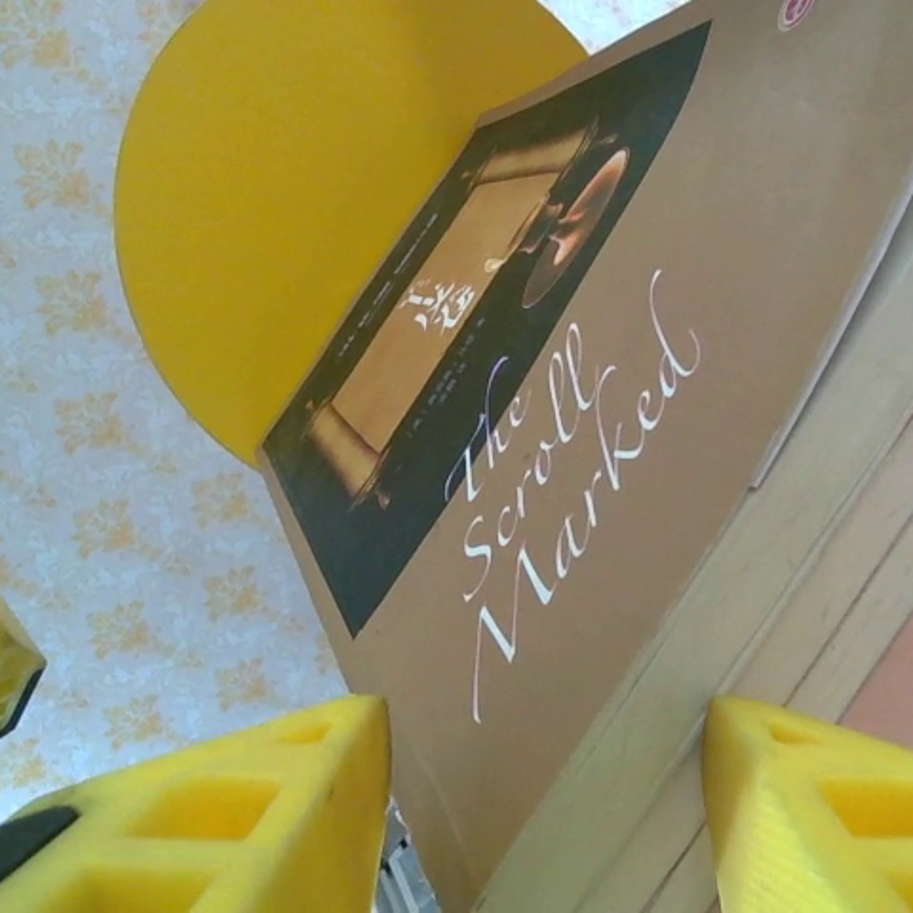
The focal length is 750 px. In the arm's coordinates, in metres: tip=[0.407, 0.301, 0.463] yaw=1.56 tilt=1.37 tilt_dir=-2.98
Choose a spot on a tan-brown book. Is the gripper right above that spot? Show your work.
Tan-brown book: at (691, 286)
Going straight down, the gripper lands at: (549, 729)
Error right in the image ≈ 0.037 m
Error up in the image ≈ 0.051 m
Image right, in the arm's axes = (cos(yaw), sin(yaw)) = (cos(1.56), sin(1.56)) = (0.011, 1.000)
Image up, in the arm's axes = (-sin(yaw), cos(yaw)) = (-1.000, 0.011)
Move = error right · image right + error up · image up = 0.037 · (0.011, 1.000) + 0.051 · (-1.000, 0.011) = (-0.051, 0.038) m
Goal = tip + move = (0.407, 0.301) + (-0.051, 0.038) = (0.356, 0.339) m
Distance to move = √((-0.051)² + 0.038²) = 0.064 m
Lined up (within 0.02 m)? 0.064 ≥ 0.02, so no
